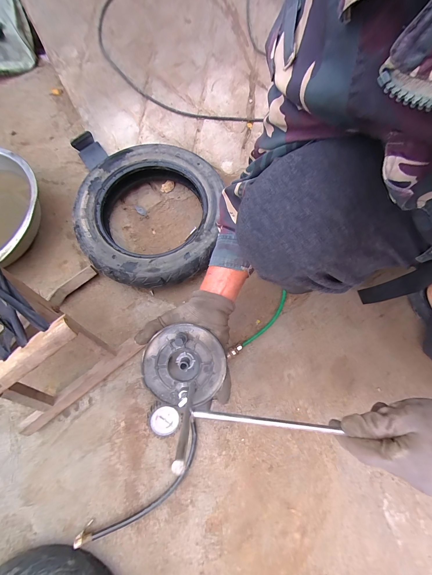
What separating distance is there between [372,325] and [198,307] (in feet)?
1.466

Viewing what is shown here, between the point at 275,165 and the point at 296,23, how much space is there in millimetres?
99

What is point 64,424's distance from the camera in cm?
50.1

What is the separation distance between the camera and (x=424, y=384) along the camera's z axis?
0.523 meters

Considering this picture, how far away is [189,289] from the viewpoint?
23.06 inches

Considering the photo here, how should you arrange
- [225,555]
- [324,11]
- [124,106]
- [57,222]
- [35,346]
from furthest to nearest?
[124,106] > [57,222] > [225,555] > [35,346] > [324,11]

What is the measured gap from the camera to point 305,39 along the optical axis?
6.86 inches

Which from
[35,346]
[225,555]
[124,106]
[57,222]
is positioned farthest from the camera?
[124,106]

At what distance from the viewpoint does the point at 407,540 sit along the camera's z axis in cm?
47.2

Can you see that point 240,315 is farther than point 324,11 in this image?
Yes

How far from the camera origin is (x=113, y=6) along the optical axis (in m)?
0.694

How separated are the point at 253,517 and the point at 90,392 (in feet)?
1.420

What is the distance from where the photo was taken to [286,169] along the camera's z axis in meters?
0.190

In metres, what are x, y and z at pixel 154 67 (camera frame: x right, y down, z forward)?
(-0.193, -0.699, 0.729)

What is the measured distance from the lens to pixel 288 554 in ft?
1.508

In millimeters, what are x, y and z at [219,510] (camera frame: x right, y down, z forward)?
(7, 460, 473)

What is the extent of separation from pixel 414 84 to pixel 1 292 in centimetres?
39.4

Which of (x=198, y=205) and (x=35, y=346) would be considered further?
(x=198, y=205)

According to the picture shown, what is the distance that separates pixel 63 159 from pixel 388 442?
0.950 metres

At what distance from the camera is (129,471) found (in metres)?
0.486

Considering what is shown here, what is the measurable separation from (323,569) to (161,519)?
337 millimetres

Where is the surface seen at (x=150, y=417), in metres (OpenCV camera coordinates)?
(-0.133, 0.265, 0.467)
